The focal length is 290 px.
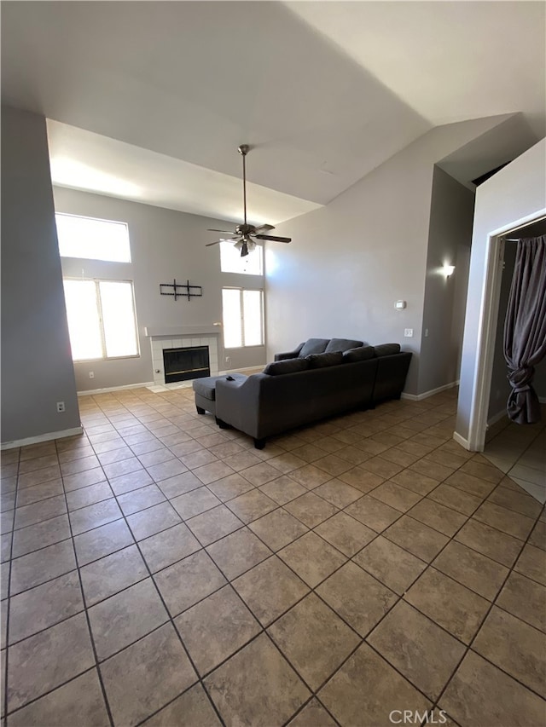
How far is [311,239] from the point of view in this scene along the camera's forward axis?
612 centimetres

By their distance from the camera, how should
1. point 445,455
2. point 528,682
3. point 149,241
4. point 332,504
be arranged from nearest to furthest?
point 528,682, point 332,504, point 445,455, point 149,241

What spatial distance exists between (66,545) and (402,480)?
99.6 inches

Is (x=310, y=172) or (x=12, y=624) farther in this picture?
(x=310, y=172)

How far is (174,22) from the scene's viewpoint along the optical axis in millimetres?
2297

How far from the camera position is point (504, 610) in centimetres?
143

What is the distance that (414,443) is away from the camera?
3207 millimetres

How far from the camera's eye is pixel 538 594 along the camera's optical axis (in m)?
1.50

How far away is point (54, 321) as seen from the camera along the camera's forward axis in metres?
3.27

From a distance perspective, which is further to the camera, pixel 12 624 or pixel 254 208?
pixel 254 208

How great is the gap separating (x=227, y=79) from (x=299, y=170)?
1859 mm

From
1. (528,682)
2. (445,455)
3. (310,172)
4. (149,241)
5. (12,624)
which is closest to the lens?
(528,682)

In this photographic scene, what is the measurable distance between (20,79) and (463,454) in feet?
17.7

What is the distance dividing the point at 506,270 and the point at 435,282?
4.83 feet

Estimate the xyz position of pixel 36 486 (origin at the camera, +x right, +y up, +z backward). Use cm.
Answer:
(-203, -105, -252)

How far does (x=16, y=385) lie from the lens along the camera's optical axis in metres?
3.14

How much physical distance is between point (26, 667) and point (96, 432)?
2738 mm

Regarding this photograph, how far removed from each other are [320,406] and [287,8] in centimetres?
357

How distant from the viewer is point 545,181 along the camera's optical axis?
78.8 inches

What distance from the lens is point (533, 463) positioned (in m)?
2.76

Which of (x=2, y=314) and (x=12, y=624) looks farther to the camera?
(x=2, y=314)

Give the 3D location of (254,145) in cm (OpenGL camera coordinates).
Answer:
(-23, 280, -377)

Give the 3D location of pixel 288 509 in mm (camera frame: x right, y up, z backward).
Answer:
(117, -1078, -2174)
